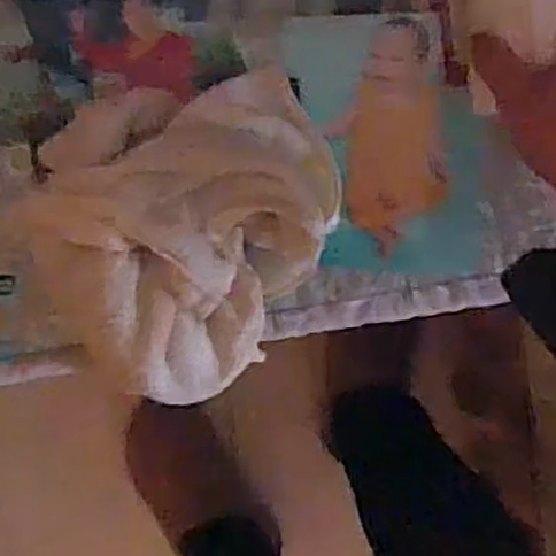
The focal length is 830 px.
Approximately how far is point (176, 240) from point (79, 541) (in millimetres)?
758

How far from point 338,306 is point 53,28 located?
0.715 ft

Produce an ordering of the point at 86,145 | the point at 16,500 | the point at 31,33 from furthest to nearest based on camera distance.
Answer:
the point at 16,500 > the point at 31,33 > the point at 86,145

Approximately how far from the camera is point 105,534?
1.06m

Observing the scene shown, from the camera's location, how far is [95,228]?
15.53 inches

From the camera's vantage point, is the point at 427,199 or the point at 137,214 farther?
the point at 427,199

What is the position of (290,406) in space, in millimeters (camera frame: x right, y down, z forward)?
(13, 136, 927)

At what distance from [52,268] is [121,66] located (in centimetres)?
11.3

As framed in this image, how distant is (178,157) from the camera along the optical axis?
401 millimetres

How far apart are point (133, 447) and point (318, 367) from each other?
0.22 m

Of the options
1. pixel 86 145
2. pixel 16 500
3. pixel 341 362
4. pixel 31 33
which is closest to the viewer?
pixel 86 145

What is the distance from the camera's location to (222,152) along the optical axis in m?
0.41

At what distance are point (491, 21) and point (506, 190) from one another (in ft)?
0.34

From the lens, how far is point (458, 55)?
44.5 cm

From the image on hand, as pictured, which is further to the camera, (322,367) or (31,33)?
(322,367)

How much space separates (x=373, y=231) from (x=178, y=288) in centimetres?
12.0

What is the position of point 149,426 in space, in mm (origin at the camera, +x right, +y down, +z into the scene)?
(-138, 157, 921)

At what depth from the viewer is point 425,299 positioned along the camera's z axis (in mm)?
475

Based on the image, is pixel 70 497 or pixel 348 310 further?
pixel 70 497

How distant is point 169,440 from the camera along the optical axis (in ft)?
3.02

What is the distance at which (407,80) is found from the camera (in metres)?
0.45

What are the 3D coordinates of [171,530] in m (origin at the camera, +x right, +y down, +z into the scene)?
(-0.111, 0.260, 0.912)

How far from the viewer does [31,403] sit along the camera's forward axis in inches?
41.16
